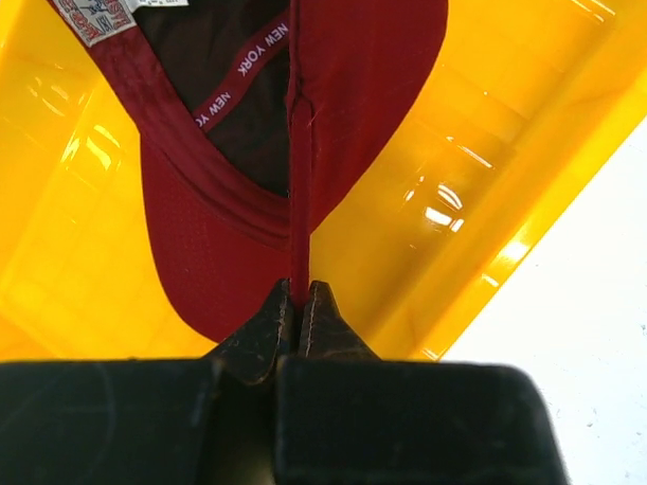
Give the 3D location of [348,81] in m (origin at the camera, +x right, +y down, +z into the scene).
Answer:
(0.010, -0.064, 0.165)

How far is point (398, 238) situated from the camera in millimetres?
227

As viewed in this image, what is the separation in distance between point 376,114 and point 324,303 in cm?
10.5

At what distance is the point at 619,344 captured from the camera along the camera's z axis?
0.218 meters

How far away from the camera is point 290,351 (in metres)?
0.091

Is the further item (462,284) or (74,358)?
(74,358)

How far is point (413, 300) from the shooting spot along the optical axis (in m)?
0.218

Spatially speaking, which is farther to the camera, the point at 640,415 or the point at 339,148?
the point at 640,415

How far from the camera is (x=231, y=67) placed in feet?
0.696

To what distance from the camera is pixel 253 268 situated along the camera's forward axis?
23.3 centimetres

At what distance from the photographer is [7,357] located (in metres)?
0.253

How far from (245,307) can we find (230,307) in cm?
1.0

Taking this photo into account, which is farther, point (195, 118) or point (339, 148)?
point (195, 118)

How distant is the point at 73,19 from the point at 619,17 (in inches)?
10.12

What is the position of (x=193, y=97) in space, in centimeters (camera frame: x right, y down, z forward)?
(-6.9, -7.7, 21.9)

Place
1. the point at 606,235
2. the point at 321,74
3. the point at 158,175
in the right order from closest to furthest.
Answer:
the point at 321,74
the point at 606,235
the point at 158,175

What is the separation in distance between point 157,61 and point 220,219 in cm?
8.9

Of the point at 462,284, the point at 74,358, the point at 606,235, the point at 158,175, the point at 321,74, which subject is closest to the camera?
the point at 321,74

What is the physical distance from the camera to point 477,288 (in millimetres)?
167

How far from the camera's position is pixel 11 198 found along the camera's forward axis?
0.239 meters

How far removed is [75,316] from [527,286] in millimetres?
277

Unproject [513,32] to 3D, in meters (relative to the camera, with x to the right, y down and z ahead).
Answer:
(0.092, -0.102, 0.201)

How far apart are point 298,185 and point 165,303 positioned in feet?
0.573
